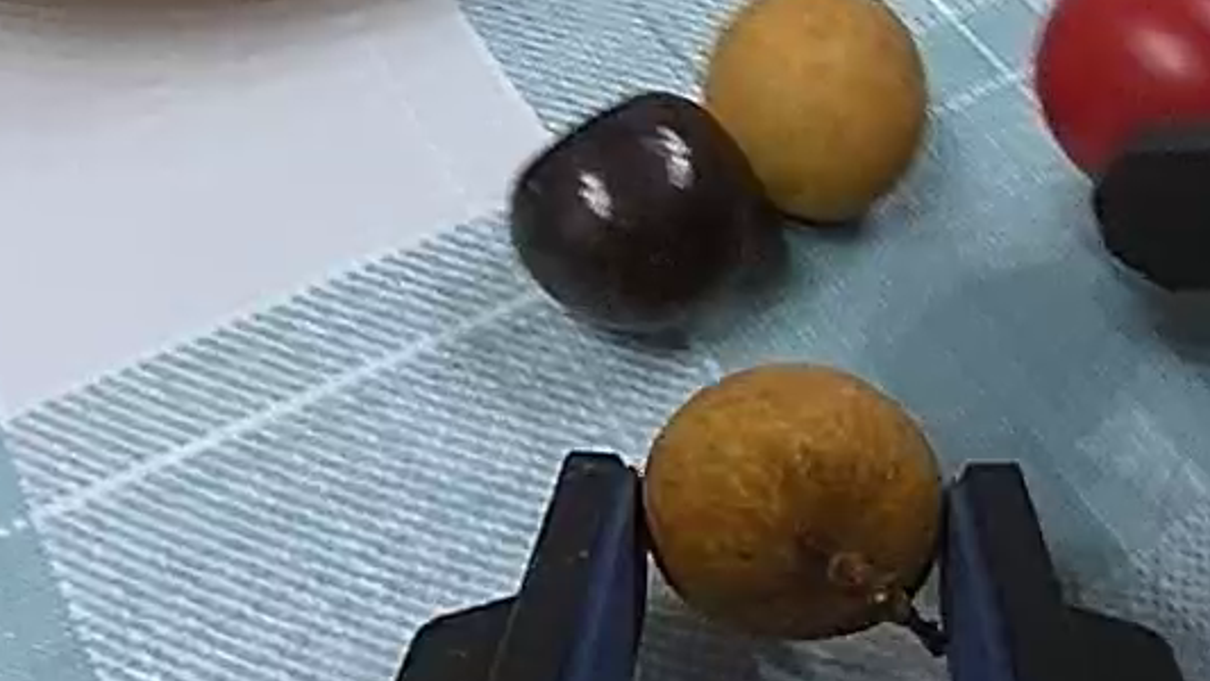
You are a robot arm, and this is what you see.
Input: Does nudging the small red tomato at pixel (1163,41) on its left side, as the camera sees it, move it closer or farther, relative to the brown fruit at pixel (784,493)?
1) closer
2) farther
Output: 2) farther
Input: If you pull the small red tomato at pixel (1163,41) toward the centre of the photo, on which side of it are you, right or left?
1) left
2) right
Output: 1) left
